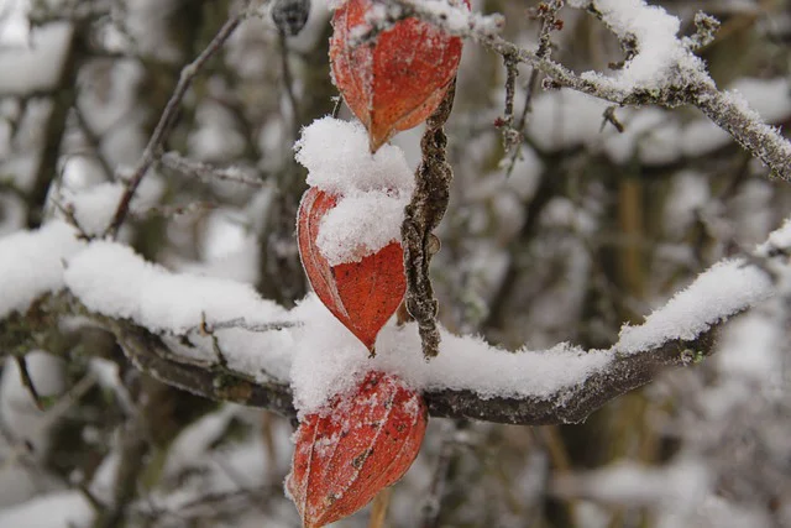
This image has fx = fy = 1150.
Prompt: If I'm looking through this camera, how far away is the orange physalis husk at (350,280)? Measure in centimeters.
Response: 33.0

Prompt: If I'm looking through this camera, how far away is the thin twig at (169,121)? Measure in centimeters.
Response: 42.8

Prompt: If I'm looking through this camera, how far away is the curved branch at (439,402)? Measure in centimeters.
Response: 37.2

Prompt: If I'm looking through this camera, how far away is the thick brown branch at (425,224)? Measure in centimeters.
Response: 32.0

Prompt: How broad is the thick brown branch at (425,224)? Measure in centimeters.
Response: 1.0

